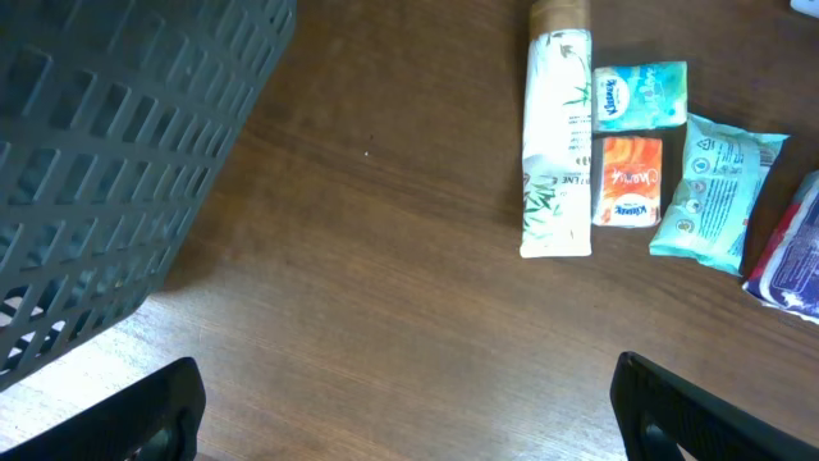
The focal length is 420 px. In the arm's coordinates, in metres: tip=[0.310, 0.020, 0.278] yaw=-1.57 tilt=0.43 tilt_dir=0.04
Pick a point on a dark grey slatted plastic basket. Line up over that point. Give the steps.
Dark grey slatted plastic basket: pixel (135, 76)
Spot straight below the gripper: (415, 259)
Gap right in the image ≈ -0.136 m
Gap up in the image ≈ 0.104 m
Image right, in the arm's axes = (cos(yaw), sin(yaw)) = (cos(-1.57), sin(-1.57)) = (0.001, -1.000)
Image up, in the arm's axes = (-sin(yaw), cos(yaw)) = (1.000, 0.001)
Move = gap right × image right + gap up × image up = -0.136 × (0.001, -1.000) + 0.104 × (1.000, 0.001) = (0.104, 0.136) m
Target = tip + move = (0.310, 0.020) + (0.104, 0.136) = (0.414, 0.156) m
Length of the move = √(0.104² + 0.136²) = 0.171 m
Already lined up (within 0.02 m)? 0.171 ≥ 0.02, so no
